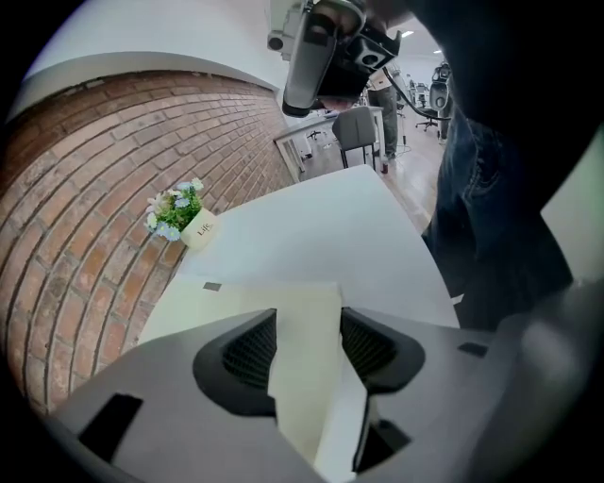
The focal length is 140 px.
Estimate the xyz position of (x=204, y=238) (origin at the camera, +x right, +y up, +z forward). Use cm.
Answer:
(-28.8, 0.8, 35.7)

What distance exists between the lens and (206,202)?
521 millimetres

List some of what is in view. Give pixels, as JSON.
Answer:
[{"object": "wall", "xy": [85, 190]}]

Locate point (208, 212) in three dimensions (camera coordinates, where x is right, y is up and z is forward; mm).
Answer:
(-292, 86, 376)

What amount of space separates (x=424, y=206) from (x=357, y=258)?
4.272 feet

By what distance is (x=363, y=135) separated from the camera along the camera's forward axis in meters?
1.125

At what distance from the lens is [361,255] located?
0.198 m

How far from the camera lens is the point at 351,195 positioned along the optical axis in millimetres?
281

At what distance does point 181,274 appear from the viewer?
337 mm

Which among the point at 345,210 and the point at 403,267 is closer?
the point at 403,267

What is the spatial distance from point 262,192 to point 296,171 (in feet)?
3.730

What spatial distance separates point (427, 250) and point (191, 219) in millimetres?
523

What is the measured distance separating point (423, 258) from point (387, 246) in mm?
53

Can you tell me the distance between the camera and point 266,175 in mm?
1116

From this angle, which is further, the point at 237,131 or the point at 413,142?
the point at 413,142

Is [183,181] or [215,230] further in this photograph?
[183,181]

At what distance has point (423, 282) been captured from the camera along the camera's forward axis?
0.145 m

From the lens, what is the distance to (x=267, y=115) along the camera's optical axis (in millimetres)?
1374
